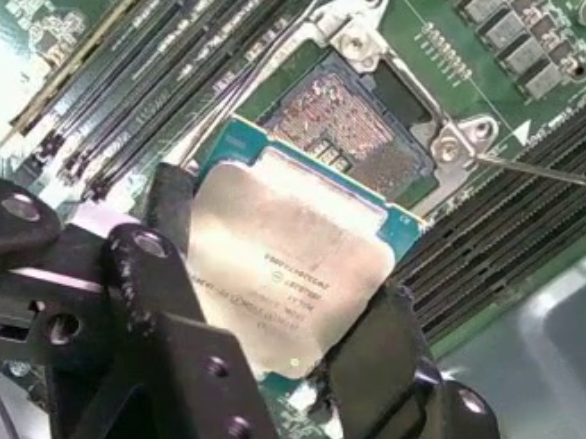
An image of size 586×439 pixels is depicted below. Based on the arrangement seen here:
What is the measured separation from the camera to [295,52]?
0.736 ft

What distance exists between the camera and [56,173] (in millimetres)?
228

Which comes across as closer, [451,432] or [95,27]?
[451,432]

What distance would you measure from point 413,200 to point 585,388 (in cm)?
8.0

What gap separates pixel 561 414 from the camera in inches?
8.73

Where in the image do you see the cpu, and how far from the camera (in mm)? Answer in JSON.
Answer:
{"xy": [299, 273], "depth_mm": 143}

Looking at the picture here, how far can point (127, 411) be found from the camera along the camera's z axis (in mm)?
86

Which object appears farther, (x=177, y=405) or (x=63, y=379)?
(x=63, y=379)

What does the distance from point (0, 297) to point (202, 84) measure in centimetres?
13.9

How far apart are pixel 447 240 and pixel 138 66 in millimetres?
119

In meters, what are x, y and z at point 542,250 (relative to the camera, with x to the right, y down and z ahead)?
(0.087, 0.012, 0.259)

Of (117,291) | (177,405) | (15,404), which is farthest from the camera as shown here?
(15,404)

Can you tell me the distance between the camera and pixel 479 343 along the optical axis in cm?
27.0

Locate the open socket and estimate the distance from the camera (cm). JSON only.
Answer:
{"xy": [363, 113], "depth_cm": 23.2}

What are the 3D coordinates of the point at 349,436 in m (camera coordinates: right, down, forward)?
(0.011, 0.041, 0.133)

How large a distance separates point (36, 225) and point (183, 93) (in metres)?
0.132

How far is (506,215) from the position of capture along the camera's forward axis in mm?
248

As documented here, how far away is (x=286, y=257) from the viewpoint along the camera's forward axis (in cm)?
14.1

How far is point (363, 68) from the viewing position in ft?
0.742
